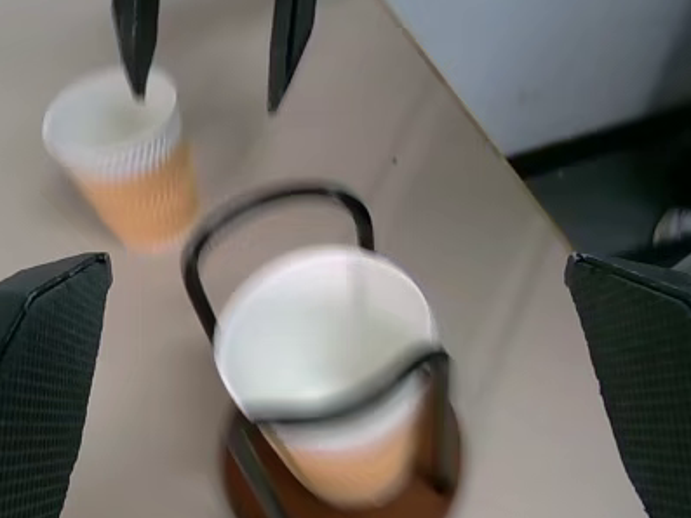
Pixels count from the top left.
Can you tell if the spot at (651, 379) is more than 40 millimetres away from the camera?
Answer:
yes
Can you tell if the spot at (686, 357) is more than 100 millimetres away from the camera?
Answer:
no
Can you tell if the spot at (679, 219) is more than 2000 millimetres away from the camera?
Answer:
no
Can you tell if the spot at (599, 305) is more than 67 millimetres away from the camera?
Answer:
yes
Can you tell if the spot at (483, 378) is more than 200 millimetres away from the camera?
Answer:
yes
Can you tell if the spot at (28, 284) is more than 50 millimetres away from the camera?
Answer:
yes
